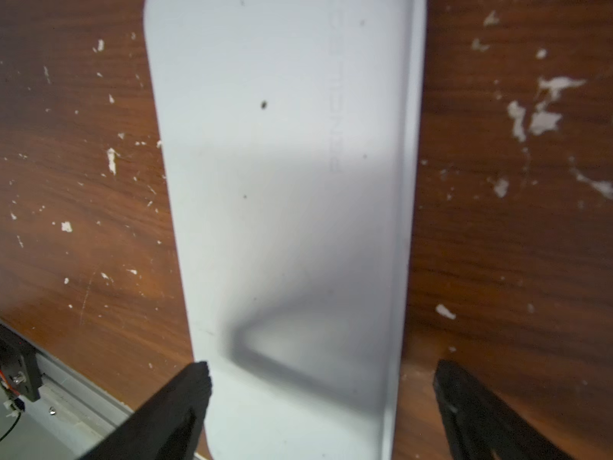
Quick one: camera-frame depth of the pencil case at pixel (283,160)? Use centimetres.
8.9 cm.

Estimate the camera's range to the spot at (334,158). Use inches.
3.4 in.

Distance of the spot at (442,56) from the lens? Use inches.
3.3 in.

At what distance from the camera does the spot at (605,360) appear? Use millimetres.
83 mm.

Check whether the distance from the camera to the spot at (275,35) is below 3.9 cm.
No.

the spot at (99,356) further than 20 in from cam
No.

